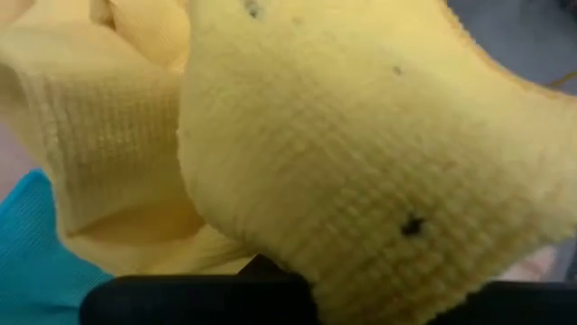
distance the surface at (282, 139) to the surface at (37, 267) - 172mm
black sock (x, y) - not in frame
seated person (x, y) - not found
the surface at (114, 190) / the yellow cloth @ (343, 154) distance - 95mm
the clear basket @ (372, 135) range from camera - can't see any clear basket
the surface at (19, 311) depth (from camera) - 145mm
